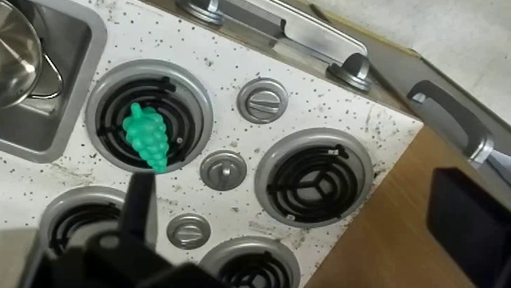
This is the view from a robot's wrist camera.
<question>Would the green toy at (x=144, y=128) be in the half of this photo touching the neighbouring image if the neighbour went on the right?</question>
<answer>no</answer>
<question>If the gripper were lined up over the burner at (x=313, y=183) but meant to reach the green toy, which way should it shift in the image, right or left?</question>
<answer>left</answer>
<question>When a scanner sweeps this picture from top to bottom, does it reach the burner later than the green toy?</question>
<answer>yes</answer>
